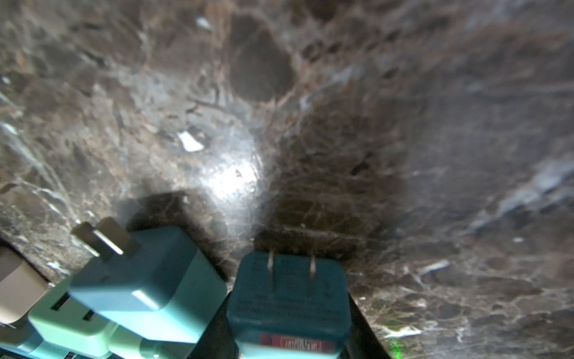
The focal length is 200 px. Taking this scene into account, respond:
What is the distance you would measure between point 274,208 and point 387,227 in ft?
0.130

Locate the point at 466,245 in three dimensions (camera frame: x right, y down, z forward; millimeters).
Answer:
(63, 20, 69)

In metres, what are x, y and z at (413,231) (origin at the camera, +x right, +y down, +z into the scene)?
(0.045, 0.016, 0.069)

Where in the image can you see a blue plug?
(289, 299)

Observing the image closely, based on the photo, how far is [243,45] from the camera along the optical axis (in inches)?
1.81

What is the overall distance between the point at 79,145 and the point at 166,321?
0.068m

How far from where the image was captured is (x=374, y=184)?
61 mm

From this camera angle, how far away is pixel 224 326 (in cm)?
7.4

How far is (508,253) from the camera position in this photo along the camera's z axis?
69mm

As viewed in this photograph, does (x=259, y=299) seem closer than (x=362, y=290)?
Yes

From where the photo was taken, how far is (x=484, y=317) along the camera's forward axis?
92 millimetres

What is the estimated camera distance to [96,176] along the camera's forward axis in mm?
77

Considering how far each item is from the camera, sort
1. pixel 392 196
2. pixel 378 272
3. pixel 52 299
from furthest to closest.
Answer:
1. pixel 52 299
2. pixel 378 272
3. pixel 392 196

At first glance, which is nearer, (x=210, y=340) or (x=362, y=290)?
(x=210, y=340)

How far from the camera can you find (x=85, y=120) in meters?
0.064

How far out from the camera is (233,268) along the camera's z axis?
99 mm

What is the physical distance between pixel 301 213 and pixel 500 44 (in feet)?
0.199

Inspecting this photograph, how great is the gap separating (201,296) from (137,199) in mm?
46
